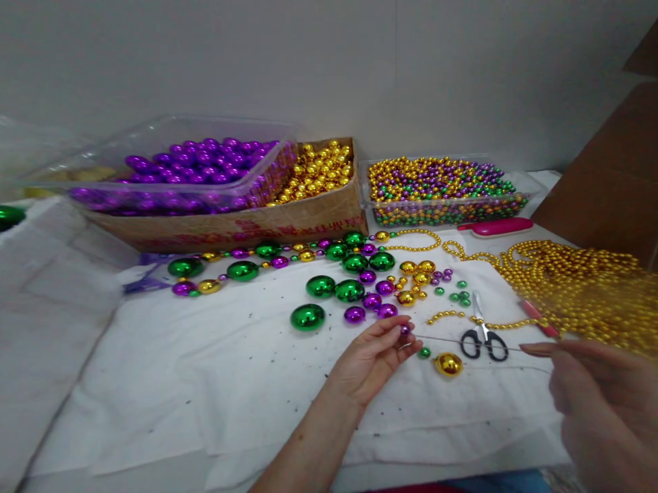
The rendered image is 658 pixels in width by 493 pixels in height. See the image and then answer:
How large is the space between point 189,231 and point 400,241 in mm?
455

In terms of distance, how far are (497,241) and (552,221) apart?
15.4 cm

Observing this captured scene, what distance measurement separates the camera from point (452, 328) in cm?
33.7

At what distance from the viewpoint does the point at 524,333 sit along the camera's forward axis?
29.9 centimetres

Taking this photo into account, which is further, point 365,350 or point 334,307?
point 334,307

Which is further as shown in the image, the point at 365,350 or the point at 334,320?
the point at 334,320

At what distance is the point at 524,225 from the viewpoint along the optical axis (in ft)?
1.543

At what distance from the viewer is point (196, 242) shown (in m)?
0.599

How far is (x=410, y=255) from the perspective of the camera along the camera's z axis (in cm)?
49.1

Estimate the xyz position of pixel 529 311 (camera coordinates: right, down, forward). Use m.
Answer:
(0.344, 0.151, 0.312)

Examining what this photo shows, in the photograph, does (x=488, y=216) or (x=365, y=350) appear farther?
(x=488, y=216)

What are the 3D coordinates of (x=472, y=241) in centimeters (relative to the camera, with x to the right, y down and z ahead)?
(35.1, -1.6, 48.1)

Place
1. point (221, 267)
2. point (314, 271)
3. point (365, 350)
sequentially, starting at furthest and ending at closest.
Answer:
1. point (221, 267)
2. point (314, 271)
3. point (365, 350)

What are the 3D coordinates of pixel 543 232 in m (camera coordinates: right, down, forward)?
(0.527, -0.046, 0.440)

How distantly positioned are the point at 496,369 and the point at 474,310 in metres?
0.114

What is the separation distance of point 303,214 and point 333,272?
0.585 ft

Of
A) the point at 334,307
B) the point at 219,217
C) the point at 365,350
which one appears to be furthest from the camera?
the point at 219,217

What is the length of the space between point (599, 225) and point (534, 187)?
7.05 inches

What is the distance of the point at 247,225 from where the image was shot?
0.485 metres

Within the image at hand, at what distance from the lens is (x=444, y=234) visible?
0.530m

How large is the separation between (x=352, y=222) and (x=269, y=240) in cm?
20.7

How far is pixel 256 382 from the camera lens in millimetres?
358

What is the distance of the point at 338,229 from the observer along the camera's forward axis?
531mm
